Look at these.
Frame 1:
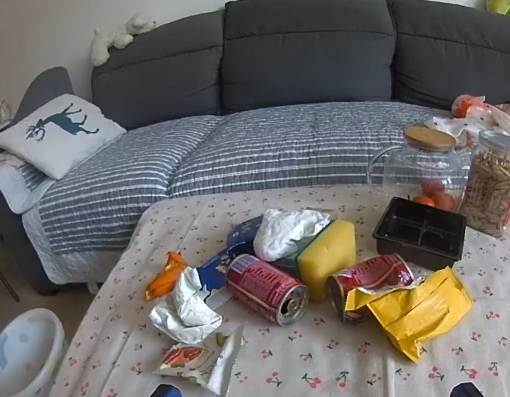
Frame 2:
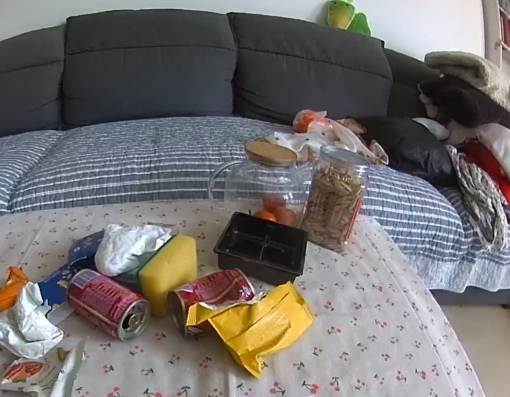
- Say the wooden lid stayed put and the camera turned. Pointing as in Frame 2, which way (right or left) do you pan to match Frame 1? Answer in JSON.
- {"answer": "left"}
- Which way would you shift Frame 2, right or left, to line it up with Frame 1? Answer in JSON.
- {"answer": "right"}
